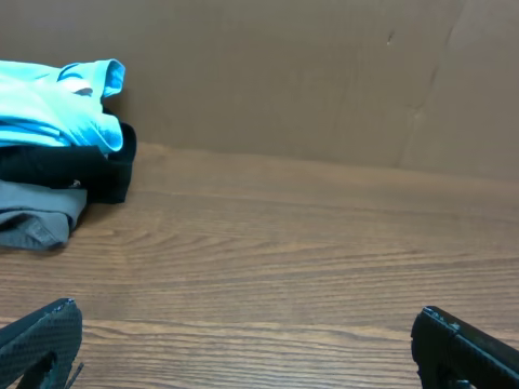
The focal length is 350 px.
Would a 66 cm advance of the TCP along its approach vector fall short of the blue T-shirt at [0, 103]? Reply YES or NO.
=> NO
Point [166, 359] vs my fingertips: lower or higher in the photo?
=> lower
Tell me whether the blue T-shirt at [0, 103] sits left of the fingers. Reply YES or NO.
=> YES
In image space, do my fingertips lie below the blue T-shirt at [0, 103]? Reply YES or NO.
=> YES
